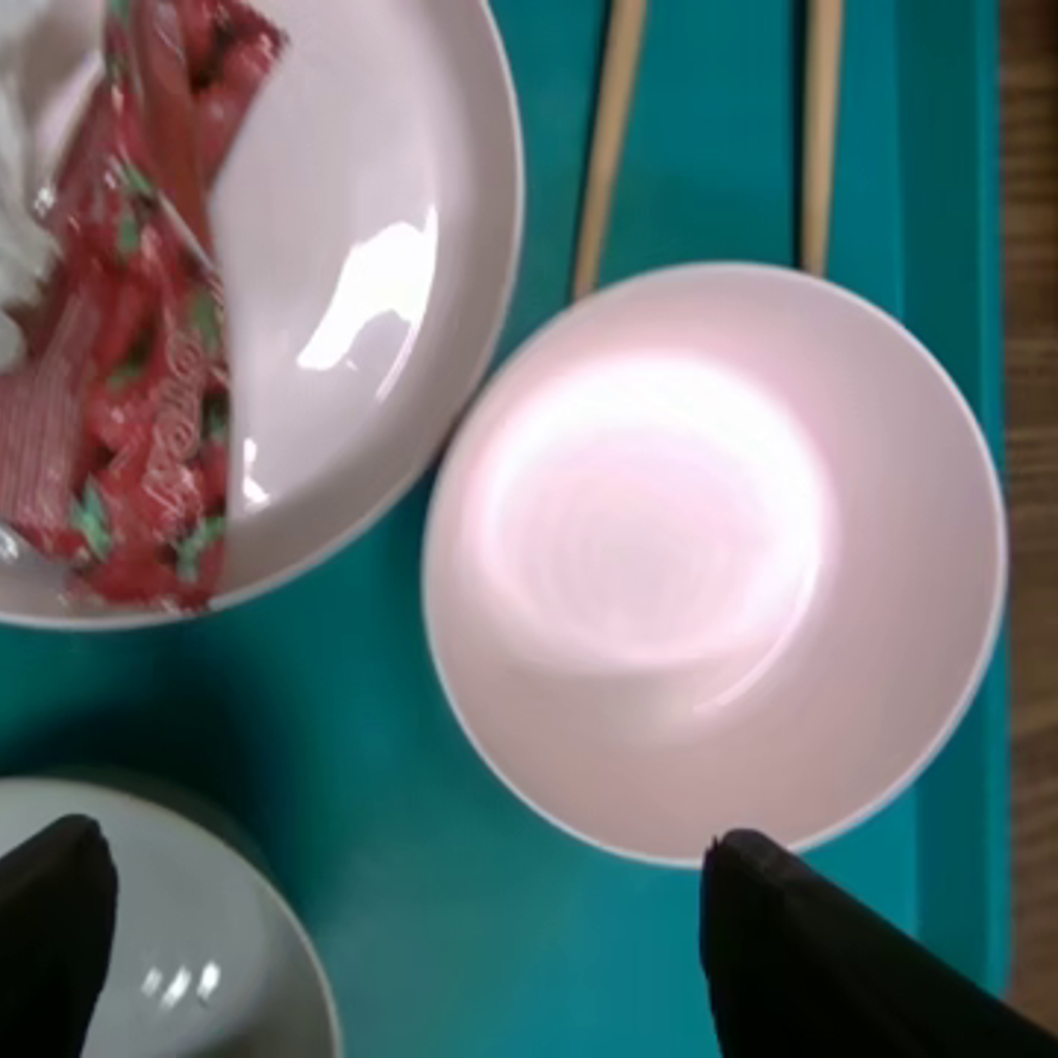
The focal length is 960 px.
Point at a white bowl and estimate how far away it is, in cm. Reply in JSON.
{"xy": [703, 559], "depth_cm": 22.7}
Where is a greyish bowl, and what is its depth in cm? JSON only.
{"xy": [154, 906], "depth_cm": 21.8}
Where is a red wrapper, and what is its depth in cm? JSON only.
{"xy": [104, 324], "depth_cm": 18.6}
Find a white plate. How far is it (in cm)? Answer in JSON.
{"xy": [383, 265], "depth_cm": 22.0}
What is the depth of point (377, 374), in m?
0.223
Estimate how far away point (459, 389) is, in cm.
21.7
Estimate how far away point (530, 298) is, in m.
0.228
